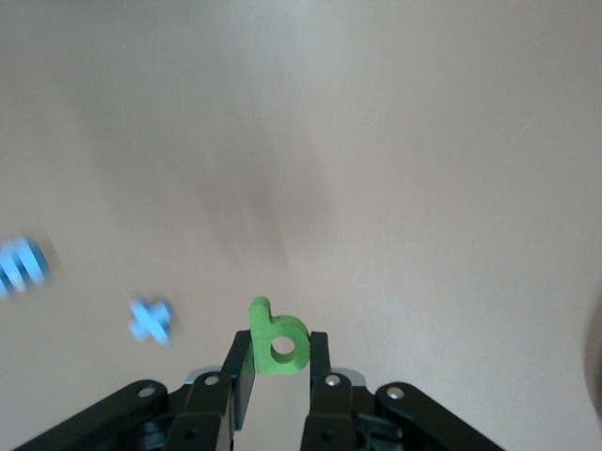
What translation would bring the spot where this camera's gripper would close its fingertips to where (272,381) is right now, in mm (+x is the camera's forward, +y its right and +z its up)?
(87, -12, -43)

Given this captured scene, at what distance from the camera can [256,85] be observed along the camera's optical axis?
0.229 metres

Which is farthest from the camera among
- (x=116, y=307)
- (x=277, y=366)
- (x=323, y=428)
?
(x=116, y=307)

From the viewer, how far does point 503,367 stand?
0.815 ft

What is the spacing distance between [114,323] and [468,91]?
28.0 centimetres

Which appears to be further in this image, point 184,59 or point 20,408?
point 20,408

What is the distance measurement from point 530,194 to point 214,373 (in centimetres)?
22.3

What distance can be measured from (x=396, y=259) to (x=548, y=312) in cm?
11.0

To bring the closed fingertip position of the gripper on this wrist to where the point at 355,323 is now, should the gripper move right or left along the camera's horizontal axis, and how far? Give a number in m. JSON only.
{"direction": "right", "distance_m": 0.045}

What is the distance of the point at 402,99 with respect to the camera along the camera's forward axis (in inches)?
9.02

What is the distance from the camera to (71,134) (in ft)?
0.768

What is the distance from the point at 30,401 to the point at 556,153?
1.291ft

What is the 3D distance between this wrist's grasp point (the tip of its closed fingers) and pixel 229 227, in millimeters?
106

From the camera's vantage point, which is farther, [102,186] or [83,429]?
[102,186]

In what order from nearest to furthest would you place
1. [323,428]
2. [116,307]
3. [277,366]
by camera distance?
[323,428] < [277,366] < [116,307]

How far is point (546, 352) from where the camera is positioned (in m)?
0.247

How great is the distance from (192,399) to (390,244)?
166mm

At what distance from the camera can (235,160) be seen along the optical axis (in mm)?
235

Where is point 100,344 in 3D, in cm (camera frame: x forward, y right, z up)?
(25.0, -14.1, -7.9)

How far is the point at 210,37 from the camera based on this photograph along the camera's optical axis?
0.741 feet

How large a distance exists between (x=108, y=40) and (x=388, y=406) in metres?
0.256

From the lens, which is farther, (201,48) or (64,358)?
(64,358)

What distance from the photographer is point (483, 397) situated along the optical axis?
0.823ft

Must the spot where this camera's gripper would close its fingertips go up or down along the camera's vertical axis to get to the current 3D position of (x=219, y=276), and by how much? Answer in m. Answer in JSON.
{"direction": "up", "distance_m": 0.031}

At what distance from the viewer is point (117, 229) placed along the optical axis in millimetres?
241

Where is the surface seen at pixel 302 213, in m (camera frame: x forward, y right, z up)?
(0.238, -0.001, 0.010)

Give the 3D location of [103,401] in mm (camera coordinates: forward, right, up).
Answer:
(105, -58, -50)
